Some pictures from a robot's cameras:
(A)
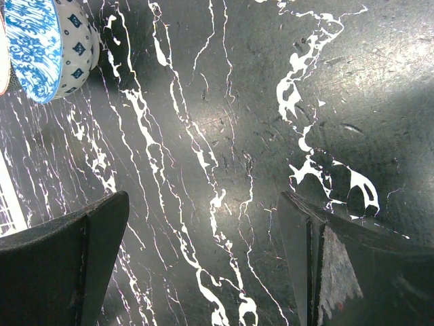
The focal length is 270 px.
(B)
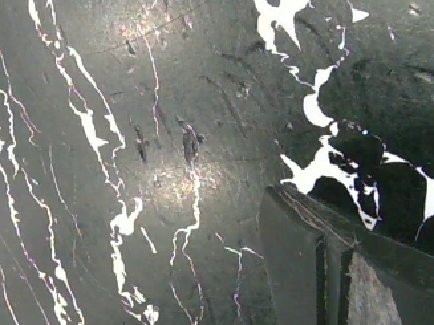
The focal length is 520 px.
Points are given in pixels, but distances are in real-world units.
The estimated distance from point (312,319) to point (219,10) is 0.09 m.
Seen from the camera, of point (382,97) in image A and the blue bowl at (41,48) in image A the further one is the blue bowl at (41,48) in image A.
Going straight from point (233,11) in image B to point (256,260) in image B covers 0.08 m.
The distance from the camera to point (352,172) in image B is 0.15 m.
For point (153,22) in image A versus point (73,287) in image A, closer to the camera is point (73,287) in image A.
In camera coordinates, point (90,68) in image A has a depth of 0.26 m.
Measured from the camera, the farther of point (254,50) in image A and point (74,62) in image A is point (74,62) in image A.
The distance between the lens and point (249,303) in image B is 0.19 m.
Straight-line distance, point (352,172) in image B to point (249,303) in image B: 0.06 m.
